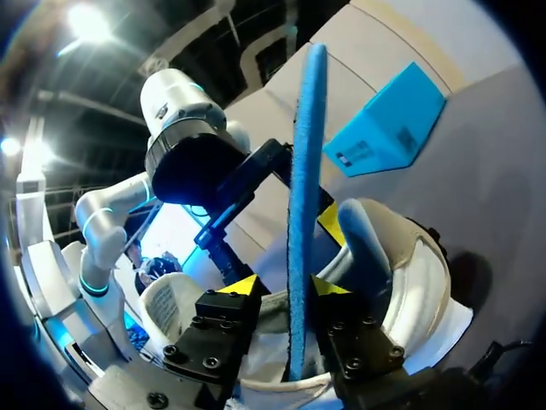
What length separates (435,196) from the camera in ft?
0.575

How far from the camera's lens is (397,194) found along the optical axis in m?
0.267

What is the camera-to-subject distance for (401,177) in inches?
11.49

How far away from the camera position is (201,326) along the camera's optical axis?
63mm

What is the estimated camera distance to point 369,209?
3.33 inches

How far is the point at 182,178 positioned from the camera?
0.117 metres

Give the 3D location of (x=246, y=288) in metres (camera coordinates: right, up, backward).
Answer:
(-0.023, -0.046, -0.097)

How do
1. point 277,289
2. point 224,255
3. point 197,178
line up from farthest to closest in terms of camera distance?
1. point 277,289
2. point 224,255
3. point 197,178

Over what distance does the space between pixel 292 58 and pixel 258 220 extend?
6.245 feet

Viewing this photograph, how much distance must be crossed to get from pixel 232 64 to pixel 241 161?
5005mm

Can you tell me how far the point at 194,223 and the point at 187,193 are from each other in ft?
6.444

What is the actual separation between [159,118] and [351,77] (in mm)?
2023

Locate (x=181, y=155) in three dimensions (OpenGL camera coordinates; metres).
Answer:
(-0.068, 0.036, -0.100)

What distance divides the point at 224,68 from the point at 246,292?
198.88 inches

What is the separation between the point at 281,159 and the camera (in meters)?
0.147

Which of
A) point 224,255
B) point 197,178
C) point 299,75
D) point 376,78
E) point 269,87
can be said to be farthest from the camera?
point 269,87

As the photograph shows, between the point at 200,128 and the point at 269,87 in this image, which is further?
the point at 269,87

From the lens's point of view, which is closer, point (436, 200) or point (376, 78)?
point (436, 200)

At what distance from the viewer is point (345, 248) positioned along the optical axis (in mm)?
114

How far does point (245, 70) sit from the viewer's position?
3.747 metres

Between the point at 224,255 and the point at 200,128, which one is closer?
the point at 200,128

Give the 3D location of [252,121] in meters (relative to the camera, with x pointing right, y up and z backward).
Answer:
(-0.325, 0.871, -1.604)

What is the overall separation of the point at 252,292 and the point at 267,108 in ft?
6.362
